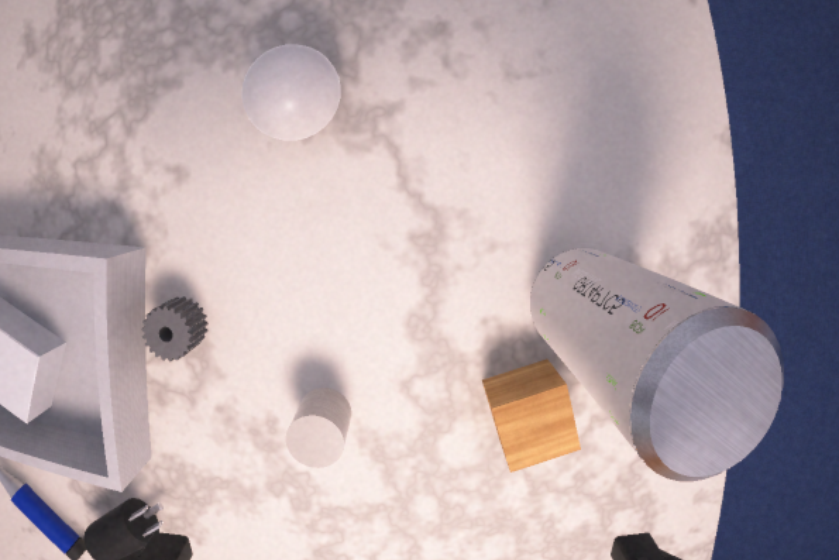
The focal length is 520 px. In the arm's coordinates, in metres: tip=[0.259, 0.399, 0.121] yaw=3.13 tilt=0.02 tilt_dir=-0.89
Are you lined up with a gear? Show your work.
Gear: at (182, 326)
Spot straight below the gripper: (406, 360)
Offset right in the picture ~ -0.107 m
Offset up in the picture ~ 0.024 m
Picture right, in the arm's axes = (cos(yaw), sin(yaw)) = (cos(3.13), sin(3.13)) = (-1.000, 0.012)
Picture up, in the arm's axes = (-sin(yaw), cos(yaw)) = (-0.012, -1.000)
Move = offset right * picture right + offset up * picture up = -0.107 * (-1.000, 0.012) + 0.024 * (-0.012, -1.000) = (0.107, -0.025) m
New position = tip + move = (0.259, 0.399) + (0.107, -0.025) = (0.366, 0.374) m
Distance to move = sqrt(0.107**2 + (-0.025)**2) = 0.110 m
Lined up (within 0.02 m)? 0.110 >= 0.02, so no
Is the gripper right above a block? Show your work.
Block: at (532, 415)
Spot straight below the gripper: (406, 360)
Offset right in the picture ~ 0.057 m
Offset up in the picture ~ -0.013 m
Picture right, in the arm's axes = (cos(yaw), sin(yaw)) = (cos(3.13), sin(3.13)) = (-1.000, 0.012)
Picture up, in the arm's axes = (-sin(yaw), cos(yaw)) = (-0.012, -1.000)
Move = offset right * picture right + offset up * picture up = 0.057 * (-1.000, 0.012) + (-0.013) * (-0.012, -1.000) = (-0.057, 0.014) m
New position = tip + move = (0.259, 0.399) + (-0.057, 0.014) = (0.202, 0.413) m
Distance to move = sqrt((-0.057)**2 + 0.014**2) = 0.059 m
Lined up (within 0.02 m)? 0.059 >= 0.02, so no
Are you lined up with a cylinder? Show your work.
Cylinder: at (319, 428)
Spot straight below the gripper: (406, 360)
Offset right in the picture ~ -0.040 m
Offset up in the picture ~ -0.021 m
Picture right, in the arm's axes = (cos(yaw), sin(yaw)) = (cos(3.13), sin(3.13)) = (-1.000, 0.012)
Picture up, in the arm's axes = (-sin(yaw), cos(yaw)) = (-0.012, -1.000)
Move = offset right * picture right + offset up * picture up = -0.040 * (-1.000, 0.012) + (-0.021) * (-0.012, -1.000) = (0.040, 0.021) m
New position = tip + move = (0.259, 0.399) + (0.040, 0.021) = (0.299, 0.420) m
Distance to move = sqrt(0.040**2 + 0.021**2) = 0.045 m
Lined up (within 0.02 m)? 0.045 >= 0.02, so no
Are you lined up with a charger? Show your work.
Charger: at (121, 531)
Spot straight below the gripper: (406, 360)
Offset right in the picture ~ -0.165 m
Offset up in the picture ~ -0.098 m
Picture right, in the arm's axes = (cos(yaw), sin(yaw)) = (cos(3.13), sin(3.13)) = (-1.000, 0.012)
Picture up, in the arm's axes = (-sin(yaw), cos(yaw)) = (-0.012, -1.000)
Move = offset right * picture right + offset up * picture up = -0.165 * (-1.000, 0.012) + (-0.098) * (-0.012, -1.000) = (0.166, 0.096) m
New position = tip + move = (0.259, 0.399) + (0.166, 0.096) = (0.425, 0.495) m
Distance to move = sqrt(0.166**2 + 0.096**2) = 0.192 m
Lined up (within 0.02 m)? 0.192 >= 0.02, so no
